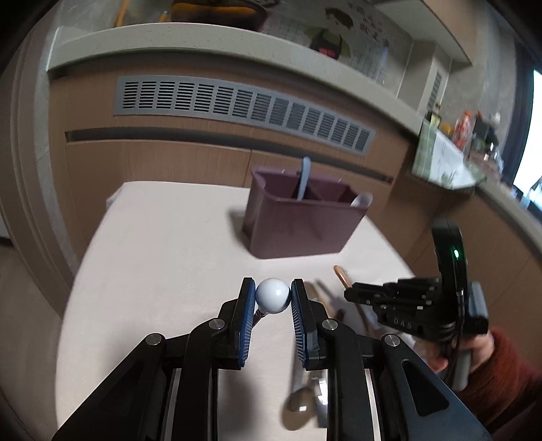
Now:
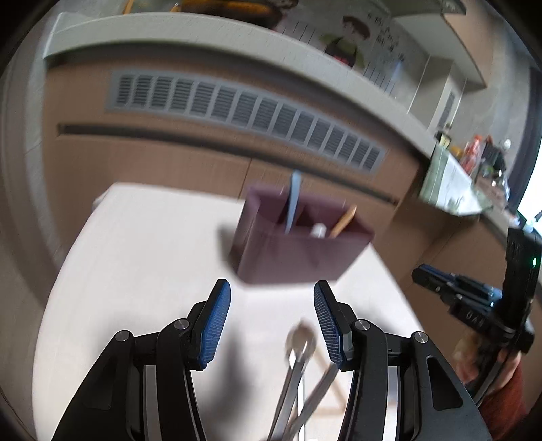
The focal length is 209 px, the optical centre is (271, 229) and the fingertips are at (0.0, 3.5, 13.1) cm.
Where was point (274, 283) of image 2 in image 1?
[283, 257]
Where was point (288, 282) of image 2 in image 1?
[297, 255]
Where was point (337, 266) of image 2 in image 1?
[339, 239]
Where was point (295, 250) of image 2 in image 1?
[300, 226]
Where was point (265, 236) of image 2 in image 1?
[272, 214]
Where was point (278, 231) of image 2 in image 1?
[283, 209]
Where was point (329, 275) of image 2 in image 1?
[332, 248]
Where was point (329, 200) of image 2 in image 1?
[326, 178]
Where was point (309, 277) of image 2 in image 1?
[314, 250]
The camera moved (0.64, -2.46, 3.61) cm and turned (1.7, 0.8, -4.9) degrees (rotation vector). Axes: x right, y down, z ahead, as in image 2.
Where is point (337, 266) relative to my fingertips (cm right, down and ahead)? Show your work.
Match in image 1: (339, 239)
Lens distortion: too large to triangulate
Depth by eye ≈ 29.7 cm
Right of the camera ≈ 9.8 cm
Down from the camera ≈ 5.5 cm
From the fingertips = (right, down, depth) − fingertips = (9.8, 5.5, 29.7) − (0.0, 3.5, 13.1) = (9.8, 2.0, 16.6) cm
Would the fingertips close on that exact spot? no
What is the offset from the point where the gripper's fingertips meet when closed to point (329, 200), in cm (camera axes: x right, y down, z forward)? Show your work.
Match in image 1: (326, 178)
Lens distortion: too large to triangulate
Depth by eye ≈ 31.9 cm
Right of the camera ≈ 9.0 cm
Down from the camera ≈ -4.6 cm
From the fingertips = (right, down, depth) − fingertips = (9.0, -4.6, 31.9) − (0.0, 3.5, 13.1) = (9.0, -8.1, 18.8) cm
Would the fingertips close on that exact spot? no
